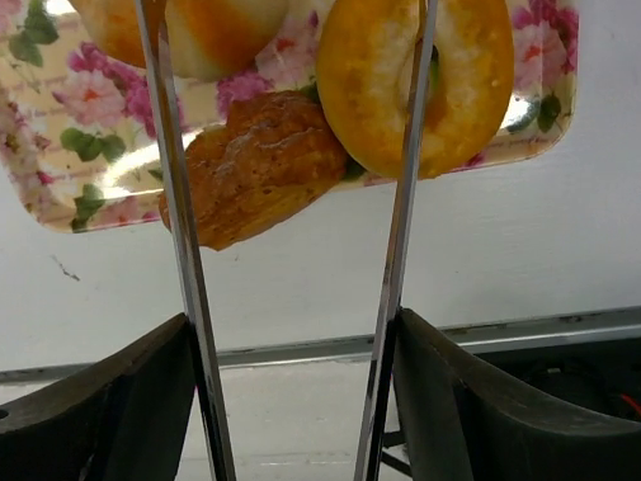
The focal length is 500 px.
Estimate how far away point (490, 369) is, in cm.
9.7
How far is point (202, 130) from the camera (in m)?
0.27
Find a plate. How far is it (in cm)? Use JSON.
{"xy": [64, 111], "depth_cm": 26.8}
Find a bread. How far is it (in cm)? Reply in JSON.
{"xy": [262, 168], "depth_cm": 22.9}
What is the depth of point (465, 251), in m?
0.29
